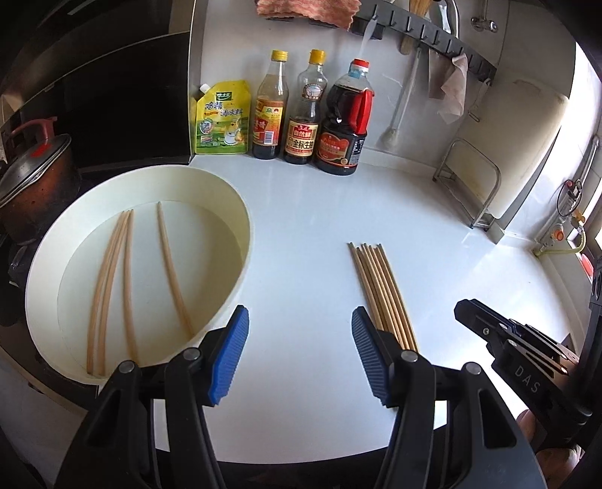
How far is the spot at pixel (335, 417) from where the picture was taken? Roughly 0.178 meters.
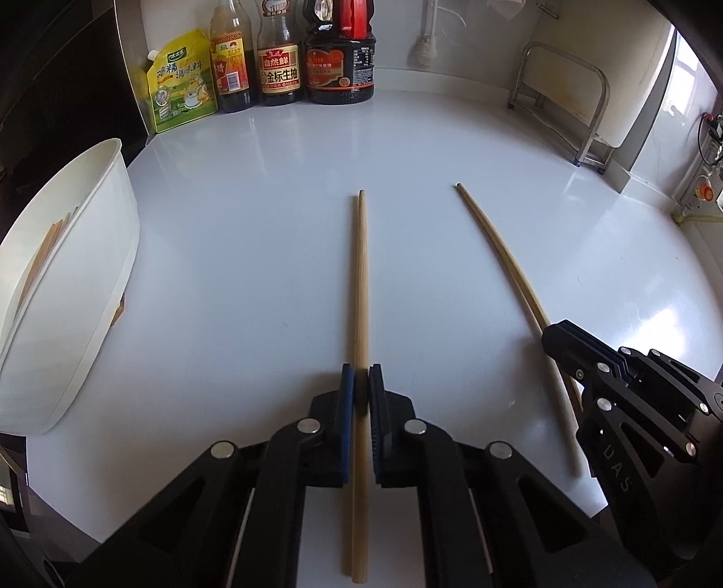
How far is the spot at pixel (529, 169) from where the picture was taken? Roughly 0.248 meters.
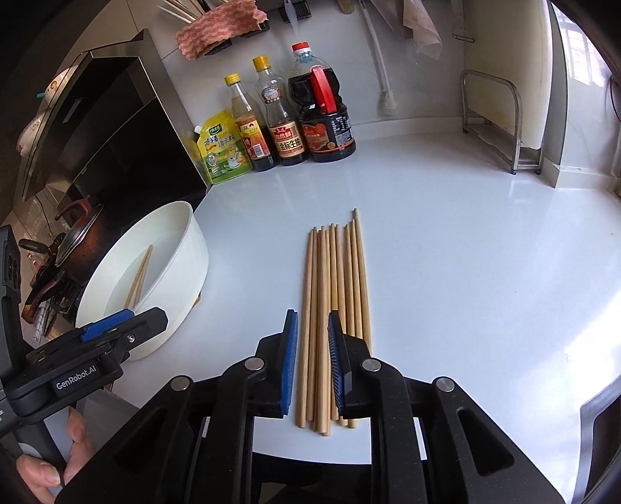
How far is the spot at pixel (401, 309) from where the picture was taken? Roughly 0.214 meters.
